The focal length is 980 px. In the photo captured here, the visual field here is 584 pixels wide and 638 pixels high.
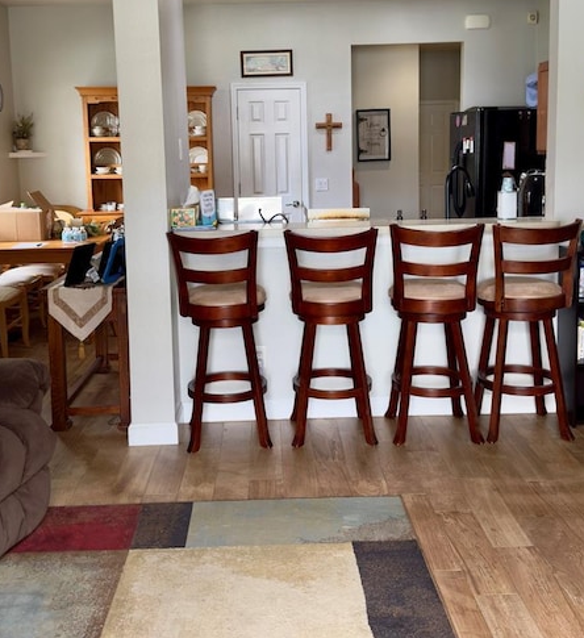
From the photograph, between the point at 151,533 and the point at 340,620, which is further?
the point at 151,533

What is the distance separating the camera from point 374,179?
9.97 meters

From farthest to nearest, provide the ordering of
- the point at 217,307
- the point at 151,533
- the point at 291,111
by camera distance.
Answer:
1. the point at 291,111
2. the point at 217,307
3. the point at 151,533

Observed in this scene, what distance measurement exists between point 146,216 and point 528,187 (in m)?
3.05

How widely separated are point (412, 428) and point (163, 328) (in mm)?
1303

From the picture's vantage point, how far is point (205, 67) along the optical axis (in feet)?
28.2

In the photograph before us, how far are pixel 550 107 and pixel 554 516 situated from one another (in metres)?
2.24

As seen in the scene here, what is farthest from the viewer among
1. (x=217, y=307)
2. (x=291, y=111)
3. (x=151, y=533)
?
(x=291, y=111)

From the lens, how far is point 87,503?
3.85 metres

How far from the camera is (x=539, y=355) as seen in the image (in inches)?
191

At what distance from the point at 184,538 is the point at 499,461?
1521 millimetres

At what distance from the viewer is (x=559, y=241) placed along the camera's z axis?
4475 millimetres

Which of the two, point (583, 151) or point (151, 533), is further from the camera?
point (583, 151)

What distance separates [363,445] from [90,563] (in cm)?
165

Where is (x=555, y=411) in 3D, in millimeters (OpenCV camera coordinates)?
(1349, 471, 5015)

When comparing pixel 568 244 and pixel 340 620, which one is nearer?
pixel 340 620

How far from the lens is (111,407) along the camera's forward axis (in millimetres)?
4957

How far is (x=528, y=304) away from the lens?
4.50 metres

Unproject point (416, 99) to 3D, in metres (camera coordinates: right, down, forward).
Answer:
(1.25, -2.21, 9.93)

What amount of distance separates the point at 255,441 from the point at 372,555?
4.82ft

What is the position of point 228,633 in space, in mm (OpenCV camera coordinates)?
(-182, 896, 2770)

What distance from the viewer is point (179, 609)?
2.92 meters

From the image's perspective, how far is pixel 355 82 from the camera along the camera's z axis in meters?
9.93
